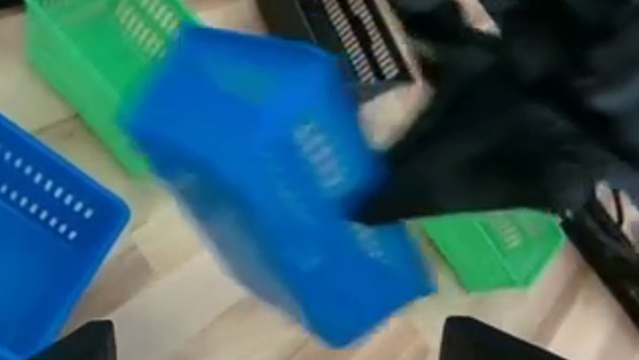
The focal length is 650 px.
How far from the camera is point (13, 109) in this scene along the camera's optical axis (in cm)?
42.4

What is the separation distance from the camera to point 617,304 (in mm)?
795

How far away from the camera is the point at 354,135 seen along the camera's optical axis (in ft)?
0.859

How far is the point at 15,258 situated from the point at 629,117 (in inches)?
12.69

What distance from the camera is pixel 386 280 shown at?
0.300 m

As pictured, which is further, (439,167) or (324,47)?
(324,47)

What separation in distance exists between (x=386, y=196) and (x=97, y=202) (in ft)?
0.604

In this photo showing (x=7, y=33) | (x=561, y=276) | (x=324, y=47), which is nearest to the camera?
(x=7, y=33)

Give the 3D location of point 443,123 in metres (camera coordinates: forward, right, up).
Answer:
(0.276, 0.048, 0.022)

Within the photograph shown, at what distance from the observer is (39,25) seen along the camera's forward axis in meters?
0.419

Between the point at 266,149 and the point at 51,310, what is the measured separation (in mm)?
186

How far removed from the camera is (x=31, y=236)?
380mm

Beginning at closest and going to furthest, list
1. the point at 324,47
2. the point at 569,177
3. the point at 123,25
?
the point at 569,177 → the point at 123,25 → the point at 324,47

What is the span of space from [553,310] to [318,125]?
0.540 meters

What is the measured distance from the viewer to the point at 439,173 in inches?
10.63

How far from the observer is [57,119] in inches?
17.38

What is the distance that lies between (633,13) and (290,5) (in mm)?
400

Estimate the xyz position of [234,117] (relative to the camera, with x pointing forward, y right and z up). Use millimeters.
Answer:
(244, -33, 23)

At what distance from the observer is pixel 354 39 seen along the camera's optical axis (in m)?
0.688

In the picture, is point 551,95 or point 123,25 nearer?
point 551,95

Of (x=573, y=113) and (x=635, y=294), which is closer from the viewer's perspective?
(x=573, y=113)

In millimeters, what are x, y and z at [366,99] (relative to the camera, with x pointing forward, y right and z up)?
(665, 43, 78)

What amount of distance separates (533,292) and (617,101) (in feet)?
1.645
